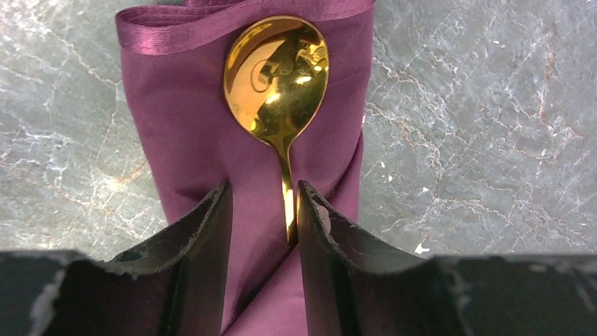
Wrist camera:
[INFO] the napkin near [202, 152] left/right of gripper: left
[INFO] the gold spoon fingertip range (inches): 2.1
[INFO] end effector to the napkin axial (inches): 0.4
